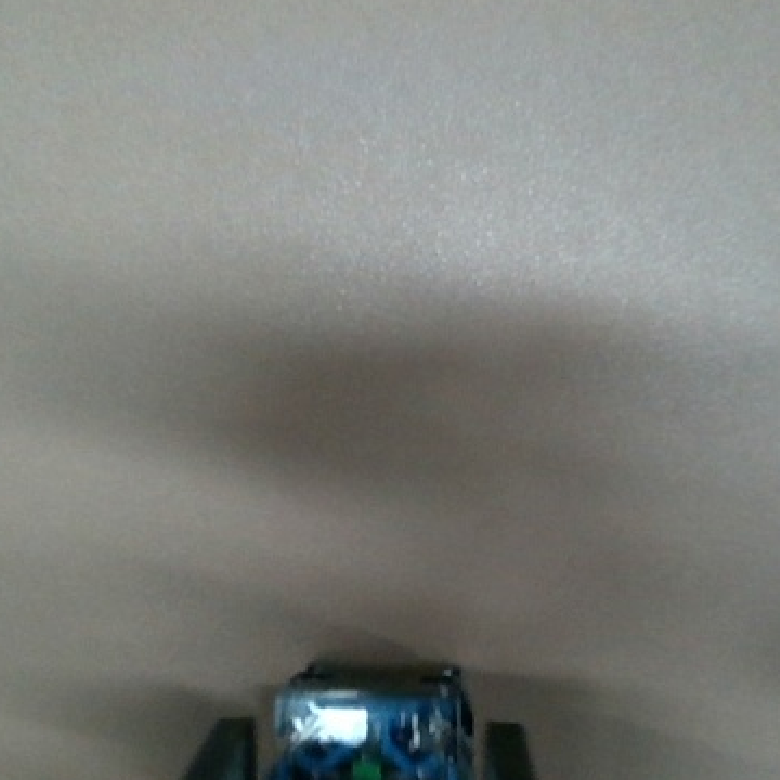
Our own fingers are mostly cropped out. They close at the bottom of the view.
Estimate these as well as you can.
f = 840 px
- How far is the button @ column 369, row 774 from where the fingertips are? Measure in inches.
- Around 0.7 in to the button @ column 369, row 774.
